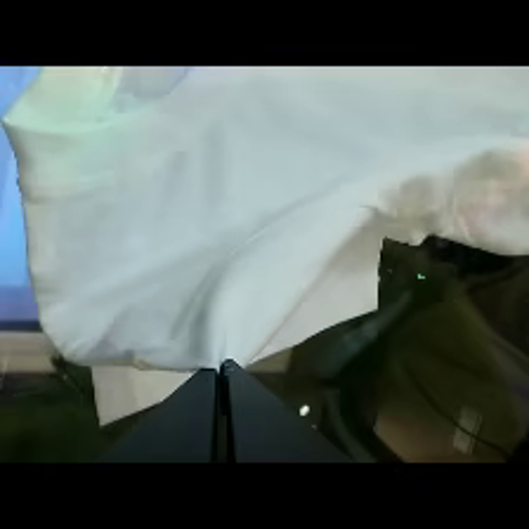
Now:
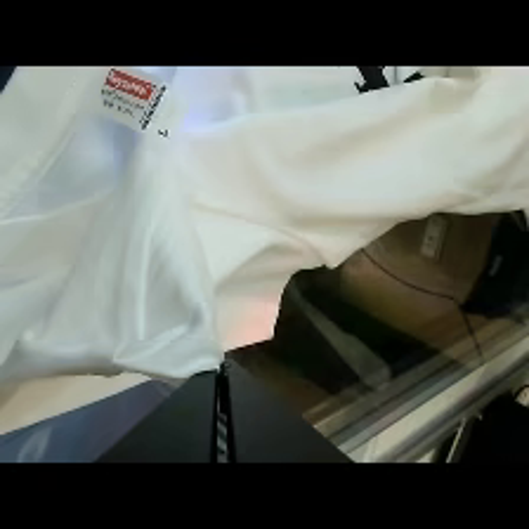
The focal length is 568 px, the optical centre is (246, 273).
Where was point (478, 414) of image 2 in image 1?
out of view
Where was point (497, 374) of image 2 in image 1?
out of view
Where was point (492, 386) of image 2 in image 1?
out of view
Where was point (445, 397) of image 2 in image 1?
out of view
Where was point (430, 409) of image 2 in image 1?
out of view
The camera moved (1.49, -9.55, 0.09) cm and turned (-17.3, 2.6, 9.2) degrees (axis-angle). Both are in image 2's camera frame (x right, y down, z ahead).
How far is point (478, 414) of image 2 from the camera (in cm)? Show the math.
In image 1: out of view, so can't triangulate
Depth by eye ≈ 70.7 cm
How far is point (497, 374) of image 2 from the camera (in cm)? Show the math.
In image 1: out of view, so can't triangulate
Depth by eye ≈ 69.7 cm
